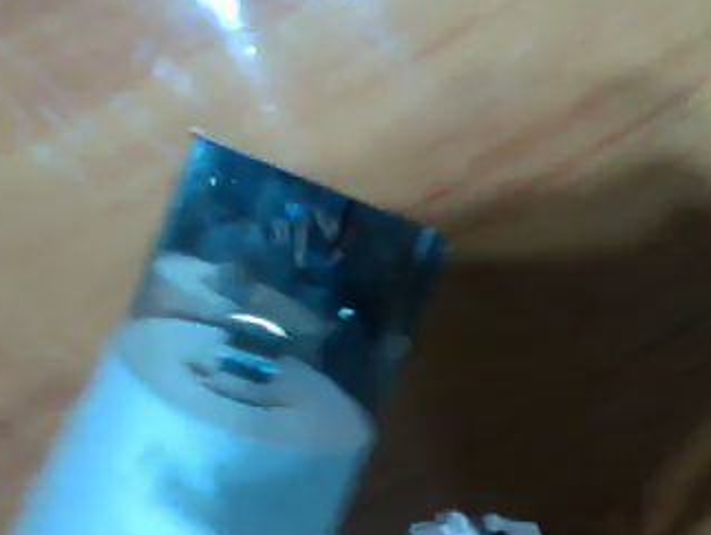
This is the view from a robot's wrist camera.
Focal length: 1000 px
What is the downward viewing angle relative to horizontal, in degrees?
About 81 deg.
